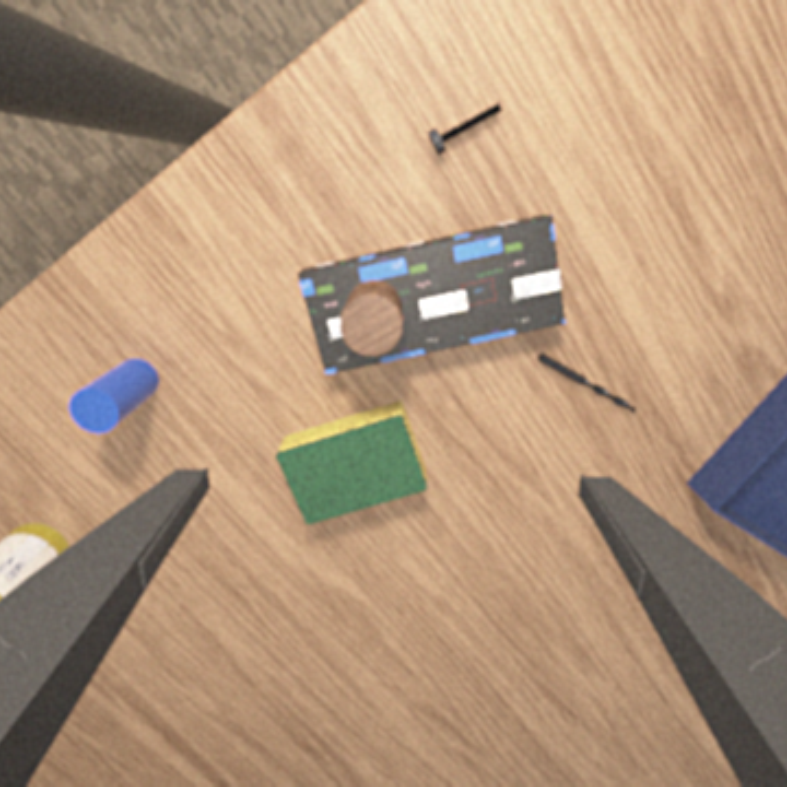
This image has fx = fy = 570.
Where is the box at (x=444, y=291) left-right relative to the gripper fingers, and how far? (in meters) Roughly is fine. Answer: Close to 0.03m right.
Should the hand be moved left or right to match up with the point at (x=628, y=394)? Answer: That's right.
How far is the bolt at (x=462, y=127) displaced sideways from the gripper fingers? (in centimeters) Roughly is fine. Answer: Close to 4cm right.
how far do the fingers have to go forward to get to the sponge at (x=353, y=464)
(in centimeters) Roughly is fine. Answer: Approximately 23cm.
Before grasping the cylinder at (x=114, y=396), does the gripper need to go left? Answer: yep
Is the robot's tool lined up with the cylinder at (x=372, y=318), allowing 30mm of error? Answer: yep
